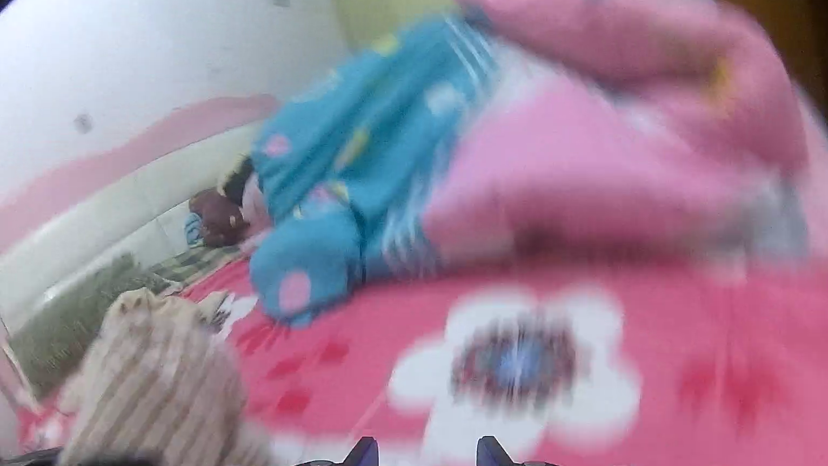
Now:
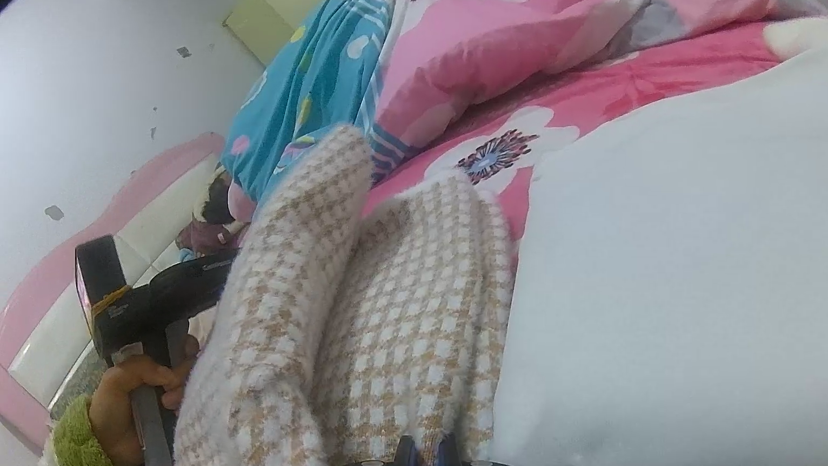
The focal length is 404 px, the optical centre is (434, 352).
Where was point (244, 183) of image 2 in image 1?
[266, 193]
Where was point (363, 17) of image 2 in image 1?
[461, 62]
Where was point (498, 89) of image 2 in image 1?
[574, 243]
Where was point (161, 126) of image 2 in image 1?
[224, 70]
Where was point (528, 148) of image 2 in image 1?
[573, 384]
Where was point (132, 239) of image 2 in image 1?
[149, 181]
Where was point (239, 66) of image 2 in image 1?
[328, 34]
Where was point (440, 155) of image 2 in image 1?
[475, 296]
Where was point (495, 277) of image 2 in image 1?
out of view
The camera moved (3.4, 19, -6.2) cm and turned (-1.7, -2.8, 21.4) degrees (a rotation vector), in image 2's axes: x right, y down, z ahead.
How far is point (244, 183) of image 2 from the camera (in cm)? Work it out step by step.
In image 1: (266, 193)
Lens distortion: too large to triangulate
Estimated depth ≈ 83.0 cm
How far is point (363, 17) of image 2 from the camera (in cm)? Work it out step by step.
In image 1: (461, 62)
Lens distortion: too large to triangulate
Estimated depth ≈ 60.3 cm
